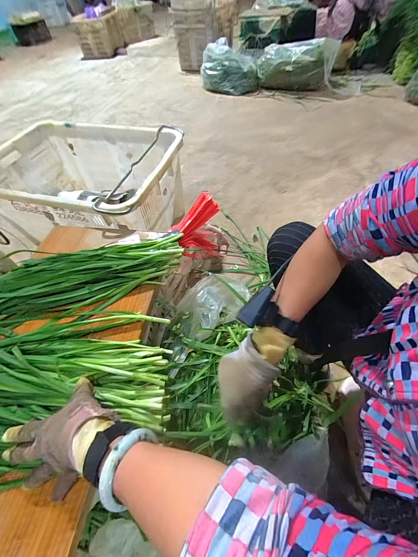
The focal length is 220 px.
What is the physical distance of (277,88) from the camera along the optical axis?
1726 millimetres

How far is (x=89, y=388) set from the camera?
0.347m

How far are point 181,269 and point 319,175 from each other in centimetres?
89.3

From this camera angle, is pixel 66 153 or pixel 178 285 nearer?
pixel 178 285

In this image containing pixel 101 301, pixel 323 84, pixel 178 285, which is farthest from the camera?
pixel 323 84

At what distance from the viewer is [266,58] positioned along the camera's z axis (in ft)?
5.534

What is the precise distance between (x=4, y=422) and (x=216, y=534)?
36.6cm

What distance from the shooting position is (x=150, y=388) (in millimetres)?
373

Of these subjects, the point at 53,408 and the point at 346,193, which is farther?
the point at 346,193

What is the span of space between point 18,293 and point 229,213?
0.856 m

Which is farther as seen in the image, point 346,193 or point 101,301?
point 346,193

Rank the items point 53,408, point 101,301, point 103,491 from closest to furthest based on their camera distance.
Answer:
point 103,491 → point 53,408 → point 101,301

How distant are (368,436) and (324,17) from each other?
7.773ft

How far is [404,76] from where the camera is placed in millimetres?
1611

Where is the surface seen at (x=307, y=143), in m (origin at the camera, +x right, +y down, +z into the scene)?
(0.583, -0.804, 1.332)

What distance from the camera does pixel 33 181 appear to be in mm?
1013

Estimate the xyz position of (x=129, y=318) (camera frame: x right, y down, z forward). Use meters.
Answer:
(-0.159, 0.080, 0.452)

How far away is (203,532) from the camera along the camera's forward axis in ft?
0.515

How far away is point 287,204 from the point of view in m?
1.079

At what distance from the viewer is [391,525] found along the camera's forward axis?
25.6 centimetres

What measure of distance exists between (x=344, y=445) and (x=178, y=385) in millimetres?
482

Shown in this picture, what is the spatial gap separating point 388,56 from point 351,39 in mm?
389

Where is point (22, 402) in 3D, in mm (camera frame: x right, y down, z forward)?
(-297, 199, 358)
